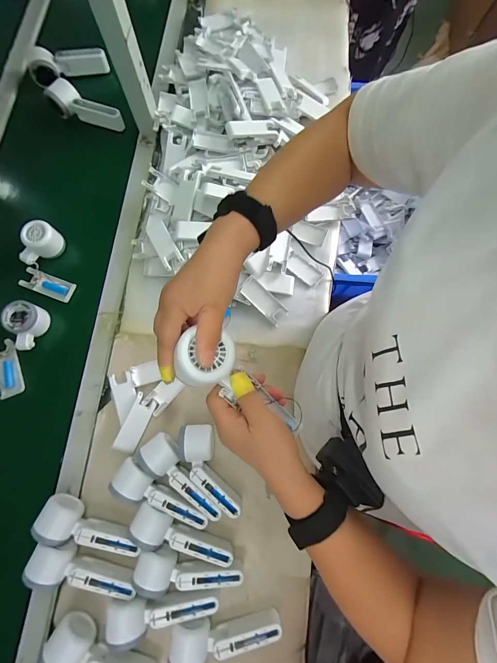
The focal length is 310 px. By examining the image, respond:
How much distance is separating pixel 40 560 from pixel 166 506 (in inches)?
7.48

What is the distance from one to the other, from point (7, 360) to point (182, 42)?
736mm

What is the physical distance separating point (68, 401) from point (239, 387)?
0.826 meters

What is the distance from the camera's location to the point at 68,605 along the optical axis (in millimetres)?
492

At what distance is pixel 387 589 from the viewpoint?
0.873 feet

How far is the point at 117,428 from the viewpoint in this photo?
1.783 ft

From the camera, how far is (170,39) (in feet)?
2.525

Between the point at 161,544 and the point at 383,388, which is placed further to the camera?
the point at 161,544

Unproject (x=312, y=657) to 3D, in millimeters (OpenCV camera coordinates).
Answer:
(121, 611, 580)

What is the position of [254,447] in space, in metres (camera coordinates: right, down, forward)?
(0.006, 0.109, 0.291)

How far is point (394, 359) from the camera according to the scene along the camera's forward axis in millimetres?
235

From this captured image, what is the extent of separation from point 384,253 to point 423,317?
0.718 metres

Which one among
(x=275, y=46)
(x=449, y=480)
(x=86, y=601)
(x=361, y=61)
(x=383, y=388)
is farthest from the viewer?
(x=361, y=61)

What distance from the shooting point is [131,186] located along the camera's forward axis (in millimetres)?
644

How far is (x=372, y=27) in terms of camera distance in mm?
804

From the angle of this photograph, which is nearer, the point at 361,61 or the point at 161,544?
the point at 161,544

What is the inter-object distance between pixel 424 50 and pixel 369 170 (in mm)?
1889

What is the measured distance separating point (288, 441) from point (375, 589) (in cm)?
14.3

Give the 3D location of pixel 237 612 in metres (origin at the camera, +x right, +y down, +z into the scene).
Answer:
(-0.017, 0.452, 0.497)

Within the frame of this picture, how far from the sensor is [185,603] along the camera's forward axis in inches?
18.40

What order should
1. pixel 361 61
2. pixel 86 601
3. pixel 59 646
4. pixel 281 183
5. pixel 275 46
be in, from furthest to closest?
pixel 361 61 → pixel 275 46 → pixel 86 601 → pixel 59 646 → pixel 281 183

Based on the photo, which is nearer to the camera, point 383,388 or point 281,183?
point 383,388

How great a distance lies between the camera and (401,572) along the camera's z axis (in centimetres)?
26.9
